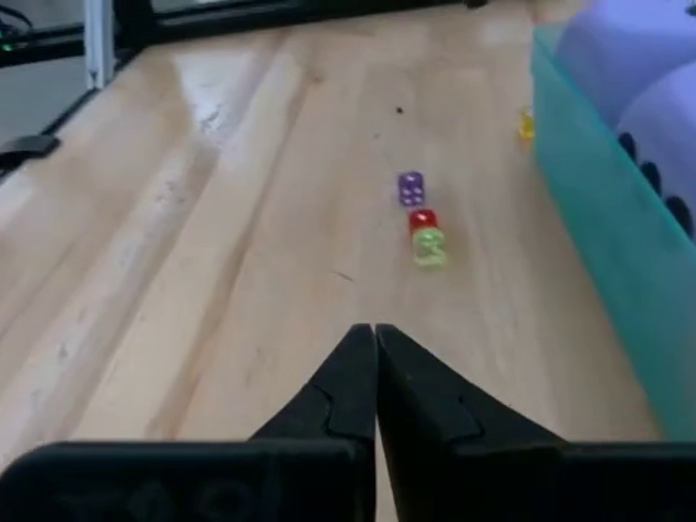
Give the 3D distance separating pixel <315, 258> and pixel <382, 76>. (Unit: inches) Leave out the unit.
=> 8.4
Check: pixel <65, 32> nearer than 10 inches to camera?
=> nope
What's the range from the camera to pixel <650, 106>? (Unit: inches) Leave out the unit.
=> 6.7
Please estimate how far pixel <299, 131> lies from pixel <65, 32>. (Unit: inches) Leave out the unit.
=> 17.2
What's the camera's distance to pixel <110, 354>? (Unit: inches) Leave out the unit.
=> 8.4
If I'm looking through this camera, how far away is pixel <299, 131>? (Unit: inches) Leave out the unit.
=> 13.4
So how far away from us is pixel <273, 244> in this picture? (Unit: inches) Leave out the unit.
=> 10.0
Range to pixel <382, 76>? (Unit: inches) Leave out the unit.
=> 15.3
